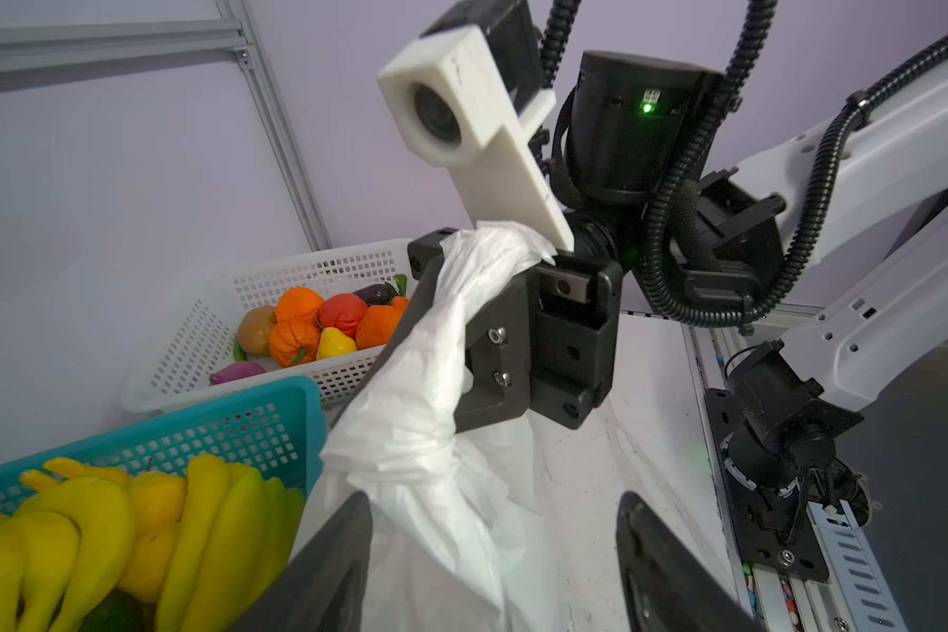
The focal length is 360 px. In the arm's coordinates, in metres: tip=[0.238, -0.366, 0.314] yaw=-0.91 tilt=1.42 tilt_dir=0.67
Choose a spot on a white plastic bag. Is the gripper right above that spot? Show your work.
White plastic bag: pixel (428, 492)
Spot straight below the gripper: (496, 532)
Offset right in the image ≈ -0.017 m
Offset up in the image ≈ 0.004 m
Image right, in the arm's axes = (cos(yaw), sin(yaw)) = (cos(-0.91), sin(-0.91)) = (0.614, -0.790)
Image up, in the arm's axes = (-sin(yaw), cos(yaw)) = (0.790, 0.614)
Move = offset right × image right + offset up × image up = -0.017 × (0.614, -0.790) + 0.004 × (0.790, 0.614) = (-0.007, 0.016) m
New position = tip + move = (0.238, -0.366) + (-0.007, 0.016) = (0.231, -0.350) m
Length of the move = √((-0.007)² + 0.016²) = 0.017 m
Lined up (within 0.02 m)? 0.017 < 0.02, so yes
